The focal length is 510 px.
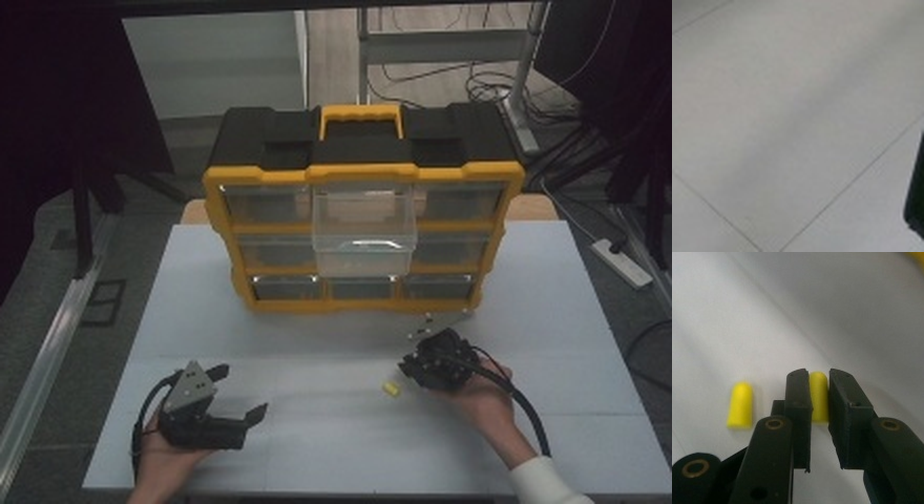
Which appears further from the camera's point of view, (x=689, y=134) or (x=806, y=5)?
(x=806, y=5)

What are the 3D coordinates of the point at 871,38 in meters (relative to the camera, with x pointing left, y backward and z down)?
(-0.029, -0.234, -0.036)

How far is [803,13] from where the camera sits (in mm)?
235

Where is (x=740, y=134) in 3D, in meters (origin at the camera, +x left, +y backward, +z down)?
(0.020, -0.179, 0.003)

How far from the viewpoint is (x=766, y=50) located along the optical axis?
8.37 inches

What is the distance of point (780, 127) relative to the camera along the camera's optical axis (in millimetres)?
186

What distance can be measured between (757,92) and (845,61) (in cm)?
4.3

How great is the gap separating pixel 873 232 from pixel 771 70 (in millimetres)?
74

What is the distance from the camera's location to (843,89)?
208 mm

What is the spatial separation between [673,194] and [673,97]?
43 mm

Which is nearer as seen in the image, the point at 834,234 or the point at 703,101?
the point at 834,234

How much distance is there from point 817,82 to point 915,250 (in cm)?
7.3

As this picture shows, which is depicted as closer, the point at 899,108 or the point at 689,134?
the point at 689,134

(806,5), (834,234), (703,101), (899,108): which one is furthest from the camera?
(806,5)

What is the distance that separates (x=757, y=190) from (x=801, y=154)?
0.023 meters

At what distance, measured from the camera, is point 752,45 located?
0.212m

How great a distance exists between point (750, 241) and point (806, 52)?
93 mm

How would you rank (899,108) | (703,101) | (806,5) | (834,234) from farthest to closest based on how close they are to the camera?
1. (806,5)
2. (899,108)
3. (703,101)
4. (834,234)

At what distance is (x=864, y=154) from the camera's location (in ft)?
0.616

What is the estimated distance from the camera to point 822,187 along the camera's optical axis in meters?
0.173

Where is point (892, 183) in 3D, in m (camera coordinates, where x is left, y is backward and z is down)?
(-0.030, -0.182, 0.019)

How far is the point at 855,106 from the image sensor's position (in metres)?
0.203

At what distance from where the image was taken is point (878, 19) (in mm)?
243
